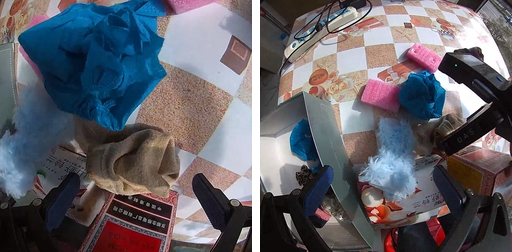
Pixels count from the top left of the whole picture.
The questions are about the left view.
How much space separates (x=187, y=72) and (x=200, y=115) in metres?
0.035

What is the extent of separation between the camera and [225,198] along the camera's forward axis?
0.059 m

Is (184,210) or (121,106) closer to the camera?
(121,106)

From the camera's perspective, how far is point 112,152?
9.7 cm

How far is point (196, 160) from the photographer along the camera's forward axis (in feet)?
0.377

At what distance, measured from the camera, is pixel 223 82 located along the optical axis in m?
0.077

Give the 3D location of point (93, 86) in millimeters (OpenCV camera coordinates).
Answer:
(-18, -21, 70)

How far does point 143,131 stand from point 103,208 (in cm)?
8.5

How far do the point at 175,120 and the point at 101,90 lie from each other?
0.064 meters

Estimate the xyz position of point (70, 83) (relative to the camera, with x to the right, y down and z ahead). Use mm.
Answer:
(-31, -24, 69)

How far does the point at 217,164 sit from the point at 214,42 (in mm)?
110

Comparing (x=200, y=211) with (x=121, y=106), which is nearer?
(x=121, y=106)

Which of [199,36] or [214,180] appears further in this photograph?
[214,180]

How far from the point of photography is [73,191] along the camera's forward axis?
0.094 meters

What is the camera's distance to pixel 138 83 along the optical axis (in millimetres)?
75

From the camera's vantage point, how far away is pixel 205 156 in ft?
0.358

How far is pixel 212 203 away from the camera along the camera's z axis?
0.062 meters
